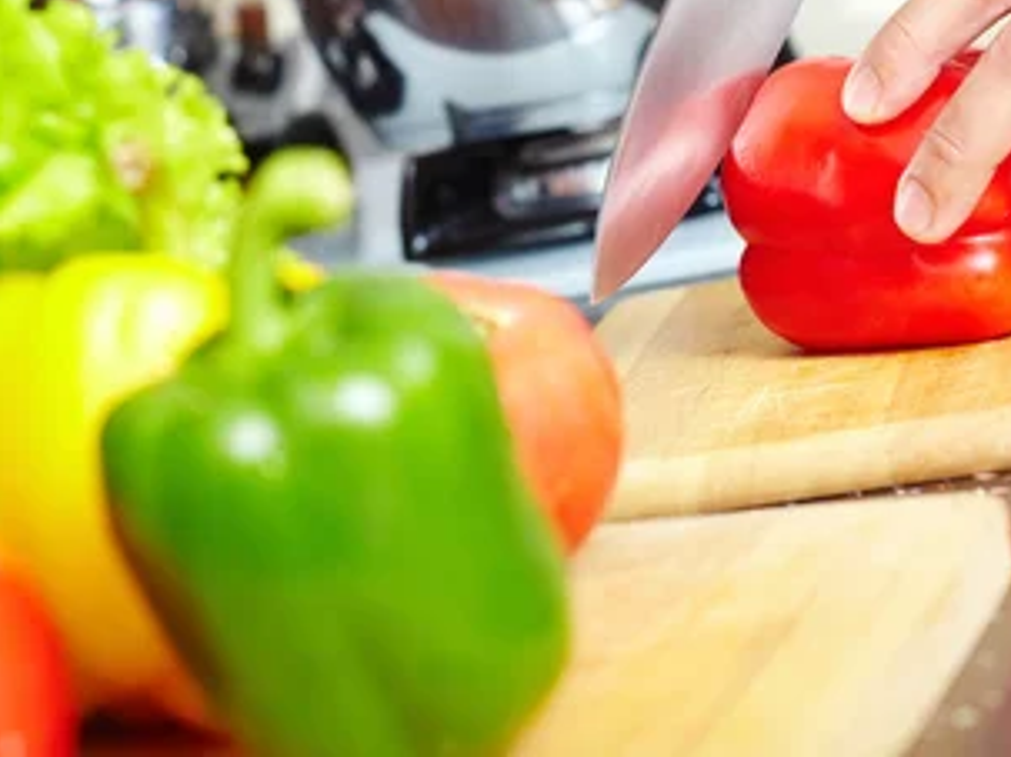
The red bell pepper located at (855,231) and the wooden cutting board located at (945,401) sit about 9.7 centimetres from each other.
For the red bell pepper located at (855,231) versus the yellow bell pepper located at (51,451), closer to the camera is the yellow bell pepper.
